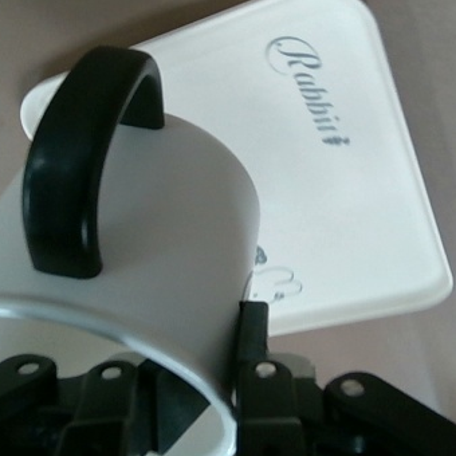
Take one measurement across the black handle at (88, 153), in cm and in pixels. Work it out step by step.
True size ≈ 6.0 cm
Edges: (38, 270), (133, 50)
Size in the image = √((133 − 38)² + (270 − 50)²) = 240 px
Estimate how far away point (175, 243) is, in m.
0.144
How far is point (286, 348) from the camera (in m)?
0.512
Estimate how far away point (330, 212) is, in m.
0.372
